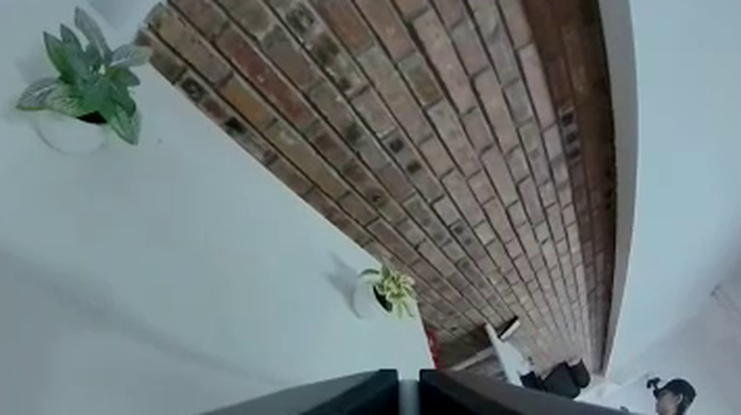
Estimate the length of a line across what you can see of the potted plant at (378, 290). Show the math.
Real size ≈ 8.2 cm
Opposite edges: (355, 290), (414, 290)
Size in the image = 414 - 355 = 59 px
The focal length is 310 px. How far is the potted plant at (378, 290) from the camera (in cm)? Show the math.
Depth = focal length * real size / size in the image = 310 * 8.2 / 59 = 43.1 cm
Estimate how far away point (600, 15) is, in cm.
56.8
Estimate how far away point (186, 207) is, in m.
0.265
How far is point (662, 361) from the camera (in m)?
3.001
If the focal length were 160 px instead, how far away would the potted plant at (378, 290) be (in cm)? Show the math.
Depth = focal length * real size / size in the image = 160 * 8.2 / 59 = 22.2 cm
